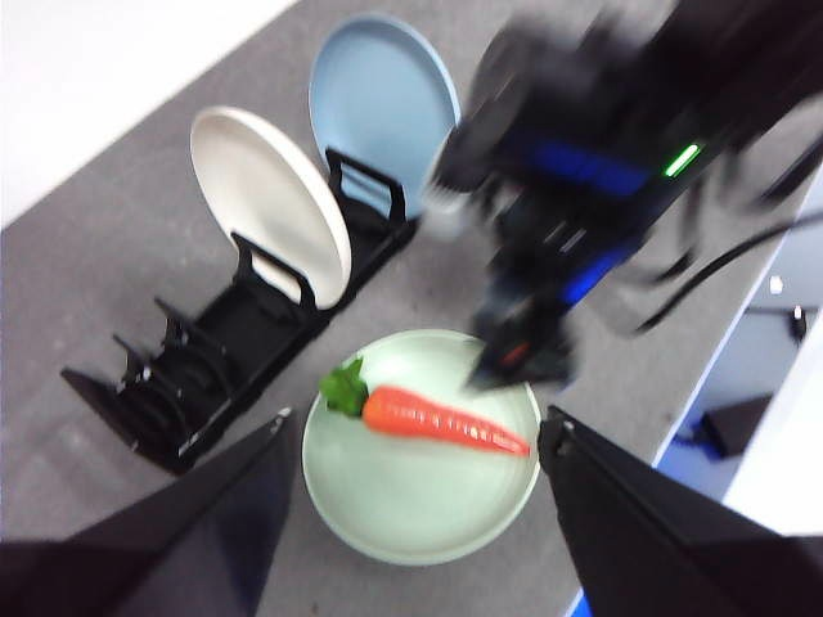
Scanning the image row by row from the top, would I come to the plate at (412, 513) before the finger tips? no
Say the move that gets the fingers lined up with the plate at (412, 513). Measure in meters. left by 0.007; down by 0.251
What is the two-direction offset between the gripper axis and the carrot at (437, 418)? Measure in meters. right by 0.014; down by 0.186
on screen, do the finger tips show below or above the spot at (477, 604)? above
